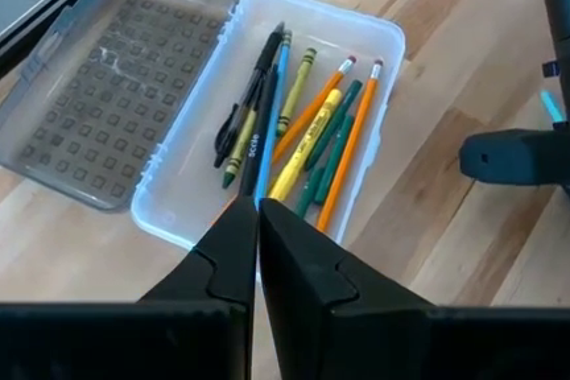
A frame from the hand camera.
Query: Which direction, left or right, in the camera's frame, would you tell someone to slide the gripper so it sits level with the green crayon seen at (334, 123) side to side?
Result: Right
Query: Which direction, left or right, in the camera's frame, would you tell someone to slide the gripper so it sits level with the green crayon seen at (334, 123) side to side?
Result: Right
